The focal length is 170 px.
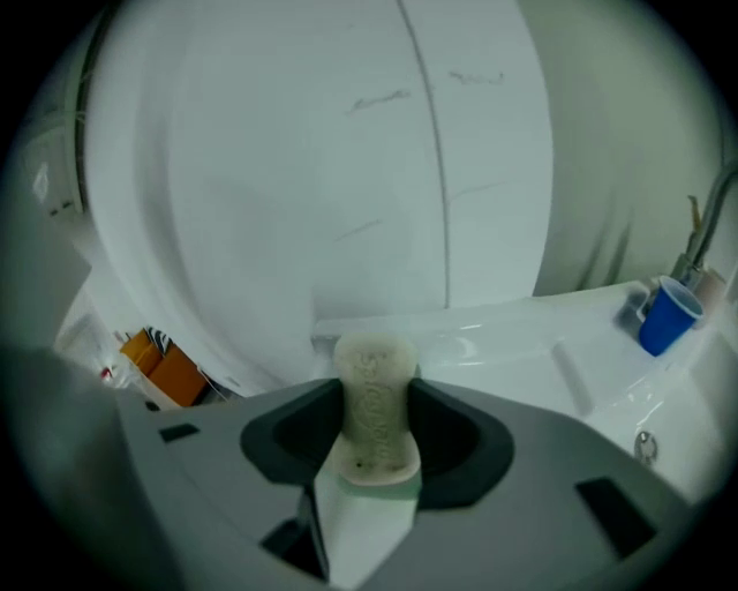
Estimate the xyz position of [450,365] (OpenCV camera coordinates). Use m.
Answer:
(0.079, 0.073, 0.160)

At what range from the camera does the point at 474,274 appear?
0.507 ft

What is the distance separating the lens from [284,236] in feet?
0.571

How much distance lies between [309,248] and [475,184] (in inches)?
6.52

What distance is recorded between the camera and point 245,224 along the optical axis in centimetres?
17.3

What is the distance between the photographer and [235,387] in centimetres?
77.2

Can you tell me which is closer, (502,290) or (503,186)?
(503,186)

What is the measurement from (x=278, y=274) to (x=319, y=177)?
13.1 centimetres

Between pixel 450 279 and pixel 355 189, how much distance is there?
12.2 centimetres

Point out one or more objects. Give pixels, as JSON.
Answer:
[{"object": "blue cup", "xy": [665, 316]}]

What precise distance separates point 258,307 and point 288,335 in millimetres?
71

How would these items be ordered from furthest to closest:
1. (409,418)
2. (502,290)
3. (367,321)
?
(367,321) > (502,290) > (409,418)

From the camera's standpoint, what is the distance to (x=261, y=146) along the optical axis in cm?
11.9

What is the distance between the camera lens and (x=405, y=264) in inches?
6.54

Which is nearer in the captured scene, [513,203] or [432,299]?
[513,203]

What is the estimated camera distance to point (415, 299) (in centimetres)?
18.7

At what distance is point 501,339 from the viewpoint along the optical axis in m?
0.157

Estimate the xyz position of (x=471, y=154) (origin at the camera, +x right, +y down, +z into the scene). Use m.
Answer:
(0.074, -0.103, 0.098)
